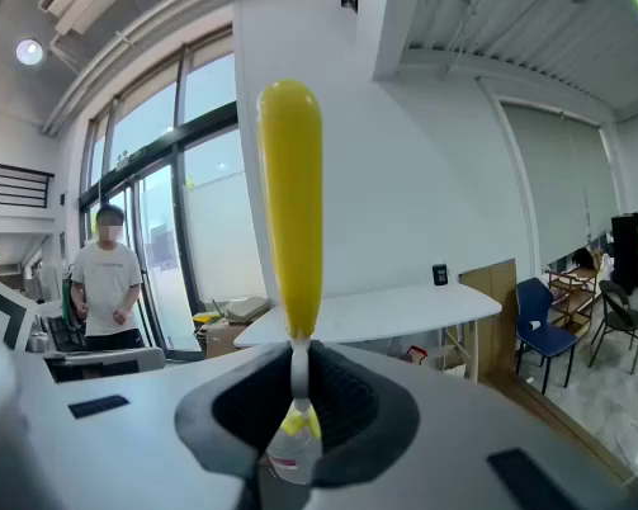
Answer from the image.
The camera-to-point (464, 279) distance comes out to 1.2 metres.
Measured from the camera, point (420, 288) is 1.1 metres away.
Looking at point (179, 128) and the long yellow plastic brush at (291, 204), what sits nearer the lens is the long yellow plastic brush at (291, 204).
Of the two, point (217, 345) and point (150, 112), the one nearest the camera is point (217, 345).
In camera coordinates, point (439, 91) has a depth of 1.2 metres.
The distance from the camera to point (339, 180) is 1.3 metres.
